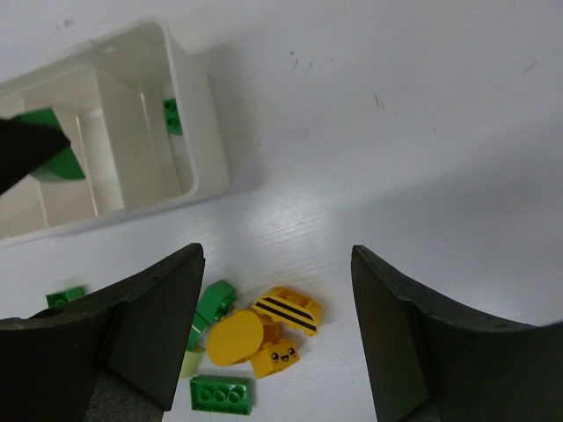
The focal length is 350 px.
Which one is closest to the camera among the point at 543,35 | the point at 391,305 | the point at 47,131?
the point at 391,305

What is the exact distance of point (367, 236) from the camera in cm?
31.5

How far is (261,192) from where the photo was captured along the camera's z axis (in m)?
0.338

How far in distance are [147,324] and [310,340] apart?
0.265 metres

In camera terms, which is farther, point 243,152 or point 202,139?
point 243,152

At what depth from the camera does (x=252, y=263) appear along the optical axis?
13.50 inches

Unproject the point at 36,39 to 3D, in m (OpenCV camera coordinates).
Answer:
(-0.294, -0.197, 0.397)

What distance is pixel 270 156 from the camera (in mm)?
335

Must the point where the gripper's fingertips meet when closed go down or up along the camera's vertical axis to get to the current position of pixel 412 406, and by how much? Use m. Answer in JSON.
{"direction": "down", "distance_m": 0.025}

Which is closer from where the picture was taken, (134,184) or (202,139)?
(202,139)

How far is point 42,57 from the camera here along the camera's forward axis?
0.396 m

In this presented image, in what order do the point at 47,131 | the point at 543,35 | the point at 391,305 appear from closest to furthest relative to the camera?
the point at 391,305
the point at 47,131
the point at 543,35

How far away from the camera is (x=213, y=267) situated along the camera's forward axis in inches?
13.91

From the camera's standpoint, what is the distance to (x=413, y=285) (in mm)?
98

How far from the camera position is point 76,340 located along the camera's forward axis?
0.062m

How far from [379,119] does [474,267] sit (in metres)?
0.153

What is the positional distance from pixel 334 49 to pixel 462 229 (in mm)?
197

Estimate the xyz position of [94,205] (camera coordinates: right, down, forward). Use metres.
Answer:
(-0.215, -0.004, 0.379)

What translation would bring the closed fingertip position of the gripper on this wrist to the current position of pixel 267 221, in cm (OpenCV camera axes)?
(-1.5, -0.6, 18.9)

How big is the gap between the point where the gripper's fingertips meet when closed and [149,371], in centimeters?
6.9

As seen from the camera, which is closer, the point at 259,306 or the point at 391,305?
the point at 391,305

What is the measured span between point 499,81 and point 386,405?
0.951 feet

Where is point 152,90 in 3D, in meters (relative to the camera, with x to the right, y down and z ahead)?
(-0.143, -0.124, 0.359)

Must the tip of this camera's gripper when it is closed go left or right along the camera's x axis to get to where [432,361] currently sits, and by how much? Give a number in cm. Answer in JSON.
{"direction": "right", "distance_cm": 3.3}

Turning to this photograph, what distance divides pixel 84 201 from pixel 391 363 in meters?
0.373

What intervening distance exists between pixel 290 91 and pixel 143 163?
159mm

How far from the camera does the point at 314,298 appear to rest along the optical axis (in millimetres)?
329
